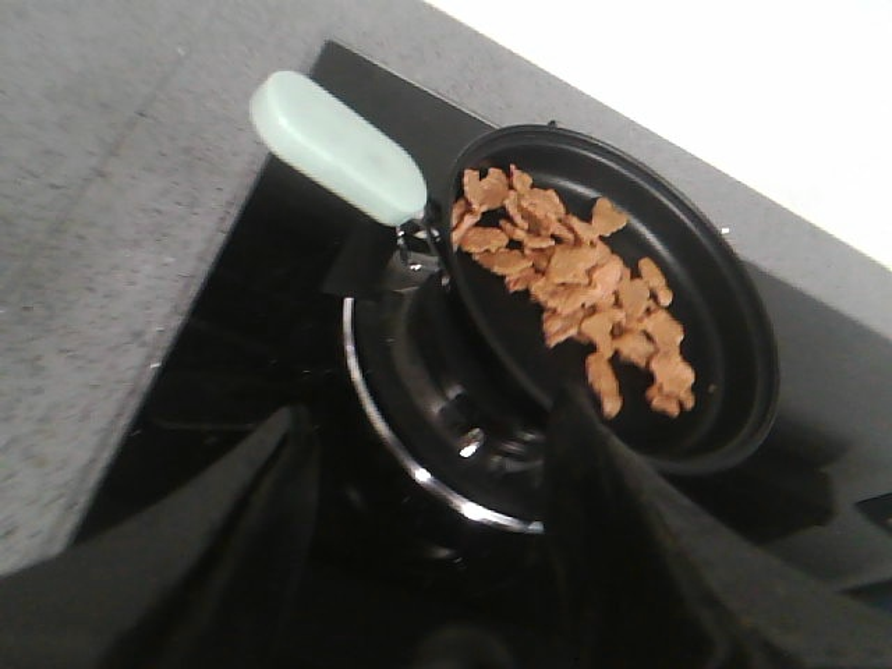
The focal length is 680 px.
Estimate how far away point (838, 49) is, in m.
0.48
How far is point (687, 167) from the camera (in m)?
0.55
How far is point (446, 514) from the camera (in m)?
0.28
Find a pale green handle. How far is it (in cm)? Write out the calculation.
Location: (301, 121)
Edge pixels: (256, 90), (421, 211)
Size in pixels = sqrt((421 - 256)^2 + (211 - 90)^2) = 205 px
True size: about 6.5 cm
Distance = focal length * true size / size in pixels = 680 * 6.5 / 205 = 21.6 cm
